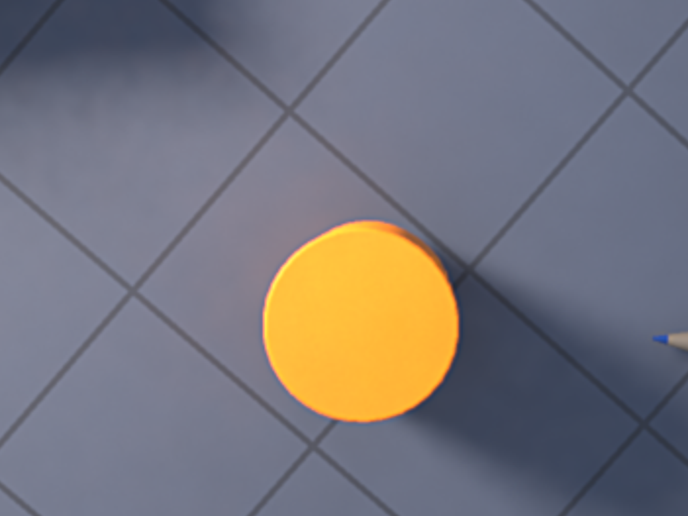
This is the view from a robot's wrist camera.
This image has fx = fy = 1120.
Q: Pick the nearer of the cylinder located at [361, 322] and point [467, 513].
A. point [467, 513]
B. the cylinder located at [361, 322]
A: B
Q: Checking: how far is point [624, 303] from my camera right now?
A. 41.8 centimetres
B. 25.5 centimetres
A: B
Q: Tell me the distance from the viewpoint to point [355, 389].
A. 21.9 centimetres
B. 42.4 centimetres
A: A
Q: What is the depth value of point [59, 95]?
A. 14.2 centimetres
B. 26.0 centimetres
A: B
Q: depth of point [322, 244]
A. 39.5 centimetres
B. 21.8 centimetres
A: B
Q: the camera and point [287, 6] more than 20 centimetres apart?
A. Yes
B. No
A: A
